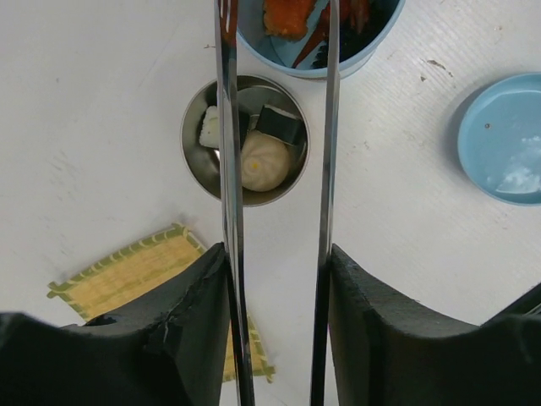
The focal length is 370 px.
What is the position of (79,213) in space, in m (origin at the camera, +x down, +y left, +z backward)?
(0.013, 0.231, -0.448)

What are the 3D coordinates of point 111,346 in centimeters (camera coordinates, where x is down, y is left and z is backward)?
(1.9, 2.1, -4.8)

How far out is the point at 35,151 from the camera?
17.10 inches

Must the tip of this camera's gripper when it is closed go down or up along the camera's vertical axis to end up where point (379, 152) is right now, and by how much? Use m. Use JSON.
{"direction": "up", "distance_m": 0.069}

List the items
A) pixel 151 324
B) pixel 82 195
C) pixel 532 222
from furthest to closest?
pixel 82 195, pixel 532 222, pixel 151 324

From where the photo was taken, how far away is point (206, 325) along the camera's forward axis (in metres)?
0.102

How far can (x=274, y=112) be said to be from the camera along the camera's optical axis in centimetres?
32.2

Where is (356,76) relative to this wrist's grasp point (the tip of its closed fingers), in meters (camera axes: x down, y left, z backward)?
(-0.138, -0.077, -0.192)

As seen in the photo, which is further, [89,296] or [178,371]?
[89,296]

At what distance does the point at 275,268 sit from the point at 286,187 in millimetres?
118

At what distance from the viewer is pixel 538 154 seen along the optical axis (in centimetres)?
31.4

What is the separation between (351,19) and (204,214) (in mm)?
244

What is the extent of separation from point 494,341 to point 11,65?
510mm

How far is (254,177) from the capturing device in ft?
1.142

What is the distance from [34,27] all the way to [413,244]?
18.04 inches

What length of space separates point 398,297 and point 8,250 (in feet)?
1.803

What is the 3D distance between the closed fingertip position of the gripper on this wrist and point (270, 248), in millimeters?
263

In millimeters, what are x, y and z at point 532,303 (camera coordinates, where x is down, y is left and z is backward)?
(106, -276, -373)

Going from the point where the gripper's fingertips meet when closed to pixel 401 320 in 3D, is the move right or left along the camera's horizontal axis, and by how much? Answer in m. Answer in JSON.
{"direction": "right", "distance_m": 0.023}

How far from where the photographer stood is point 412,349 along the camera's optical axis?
5.2 centimetres

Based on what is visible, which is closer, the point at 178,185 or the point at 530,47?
the point at 530,47

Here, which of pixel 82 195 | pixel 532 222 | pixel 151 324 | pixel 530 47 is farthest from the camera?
pixel 82 195

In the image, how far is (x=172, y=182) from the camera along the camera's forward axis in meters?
0.411

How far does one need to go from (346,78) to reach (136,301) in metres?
0.309

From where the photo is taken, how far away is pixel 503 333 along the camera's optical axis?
36 mm

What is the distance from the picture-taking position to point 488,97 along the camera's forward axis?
31.5cm

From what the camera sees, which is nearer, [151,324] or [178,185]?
[151,324]
